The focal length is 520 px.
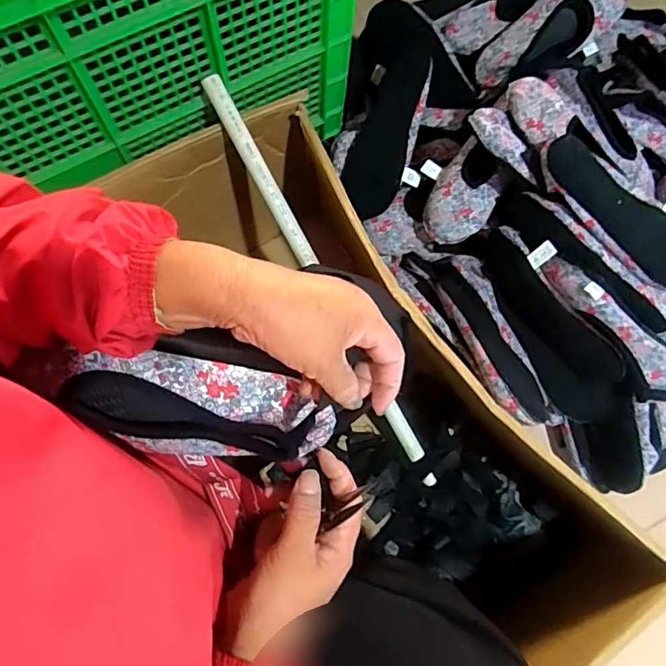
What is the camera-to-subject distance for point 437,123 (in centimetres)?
84.5

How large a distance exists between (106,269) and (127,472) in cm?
12.0

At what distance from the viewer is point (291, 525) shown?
0.35 m

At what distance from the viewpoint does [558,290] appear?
708 millimetres

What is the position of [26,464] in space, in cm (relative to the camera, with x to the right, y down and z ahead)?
(-14.8, 6.3, 24.5)

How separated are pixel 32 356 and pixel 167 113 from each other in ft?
1.48

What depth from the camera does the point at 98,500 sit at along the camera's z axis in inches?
10.66

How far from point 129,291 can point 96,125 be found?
0.43 meters

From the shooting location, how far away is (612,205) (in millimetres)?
681

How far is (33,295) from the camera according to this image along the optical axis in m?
0.30

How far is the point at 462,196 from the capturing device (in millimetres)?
758

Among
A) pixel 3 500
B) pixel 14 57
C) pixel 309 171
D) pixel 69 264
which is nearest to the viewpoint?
pixel 3 500

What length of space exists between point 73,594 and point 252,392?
18.1 centimetres

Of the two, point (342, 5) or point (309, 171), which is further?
point (309, 171)

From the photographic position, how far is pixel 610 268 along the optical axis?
69.3cm

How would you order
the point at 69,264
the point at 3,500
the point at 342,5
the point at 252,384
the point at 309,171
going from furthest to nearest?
the point at 309,171 > the point at 342,5 > the point at 252,384 > the point at 69,264 > the point at 3,500

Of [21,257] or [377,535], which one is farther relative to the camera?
[377,535]

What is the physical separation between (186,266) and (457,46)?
2.525ft

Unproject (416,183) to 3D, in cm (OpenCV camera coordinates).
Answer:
(13.0, -23.5, 83.6)

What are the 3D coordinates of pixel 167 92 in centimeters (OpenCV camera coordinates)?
(-20.7, -29.8, 64.8)

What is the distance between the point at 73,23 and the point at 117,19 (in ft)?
0.15

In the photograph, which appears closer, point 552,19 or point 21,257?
point 21,257

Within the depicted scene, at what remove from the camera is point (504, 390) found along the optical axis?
2.212 ft
